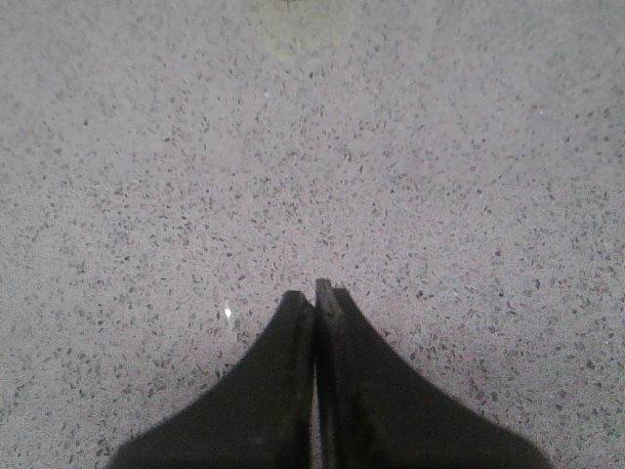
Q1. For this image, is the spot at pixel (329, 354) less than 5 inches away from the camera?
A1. yes

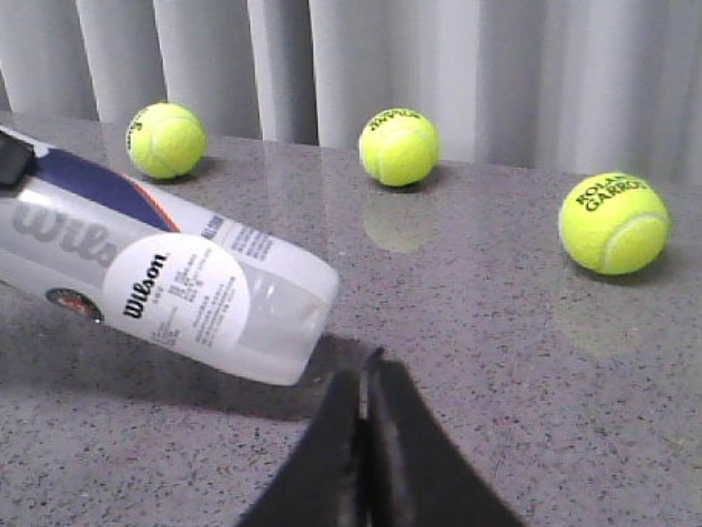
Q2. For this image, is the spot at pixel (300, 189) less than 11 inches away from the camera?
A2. no

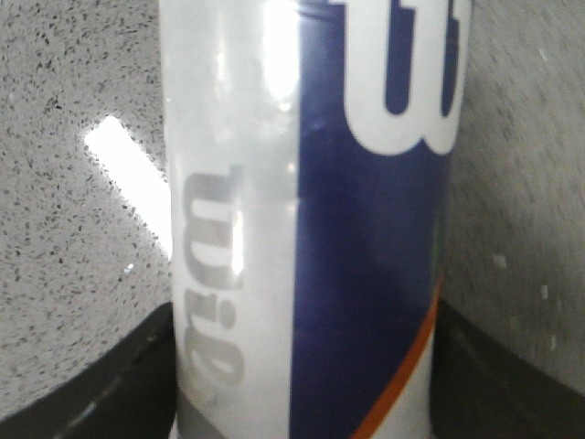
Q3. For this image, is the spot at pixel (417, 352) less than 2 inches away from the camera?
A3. no

